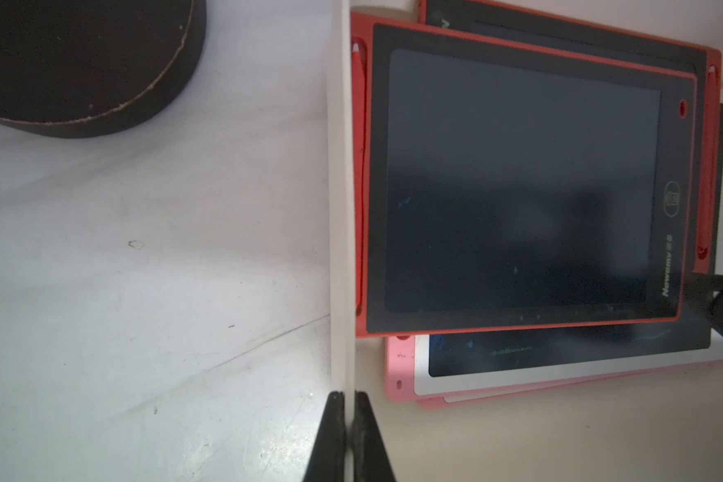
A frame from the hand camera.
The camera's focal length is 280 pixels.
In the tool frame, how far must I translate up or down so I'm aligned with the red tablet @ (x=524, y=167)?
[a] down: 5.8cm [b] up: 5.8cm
[b] up: 5.8cm
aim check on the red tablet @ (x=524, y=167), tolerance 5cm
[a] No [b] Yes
[a] No
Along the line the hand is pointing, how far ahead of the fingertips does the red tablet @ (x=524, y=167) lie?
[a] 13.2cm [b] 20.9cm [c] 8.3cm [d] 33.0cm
[c] 8.3cm
